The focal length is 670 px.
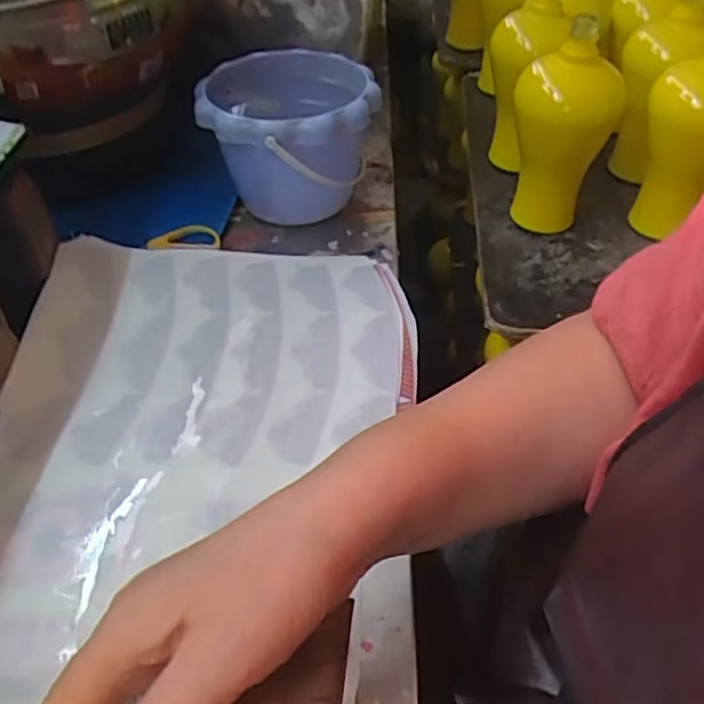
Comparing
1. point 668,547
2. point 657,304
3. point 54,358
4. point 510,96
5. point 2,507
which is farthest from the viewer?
point 510,96

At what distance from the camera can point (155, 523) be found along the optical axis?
15.41 inches

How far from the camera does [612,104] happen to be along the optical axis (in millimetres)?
644

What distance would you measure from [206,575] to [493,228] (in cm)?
59.1

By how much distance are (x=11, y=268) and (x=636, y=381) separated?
1.303ft

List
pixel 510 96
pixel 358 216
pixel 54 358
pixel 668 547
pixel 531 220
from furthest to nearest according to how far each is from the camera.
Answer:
1. pixel 510 96
2. pixel 531 220
3. pixel 358 216
4. pixel 54 358
5. pixel 668 547

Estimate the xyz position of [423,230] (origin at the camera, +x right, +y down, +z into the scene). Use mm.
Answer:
(129, -218, 1200)

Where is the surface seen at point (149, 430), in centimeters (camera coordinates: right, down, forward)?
(-13.4, 5.2, 43.9)

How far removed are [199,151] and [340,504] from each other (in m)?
0.519

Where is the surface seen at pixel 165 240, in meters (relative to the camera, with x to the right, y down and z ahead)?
(-0.161, -0.096, 0.575)

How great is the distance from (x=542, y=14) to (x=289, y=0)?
0.917ft

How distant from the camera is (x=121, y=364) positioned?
0.482 meters

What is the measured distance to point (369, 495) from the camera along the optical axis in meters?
0.252

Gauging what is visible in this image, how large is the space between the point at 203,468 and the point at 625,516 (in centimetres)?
26.6

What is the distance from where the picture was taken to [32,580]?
0.366m

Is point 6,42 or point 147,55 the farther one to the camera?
point 147,55

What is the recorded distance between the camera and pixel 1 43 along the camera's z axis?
18.72 inches

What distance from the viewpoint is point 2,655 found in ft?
1.112

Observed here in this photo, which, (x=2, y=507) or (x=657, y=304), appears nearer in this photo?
(x=657, y=304)

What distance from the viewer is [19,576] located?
0.369m

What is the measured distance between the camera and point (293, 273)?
22.11 inches

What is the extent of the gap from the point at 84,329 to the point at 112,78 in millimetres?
209

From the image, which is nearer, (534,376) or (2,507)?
(534,376)
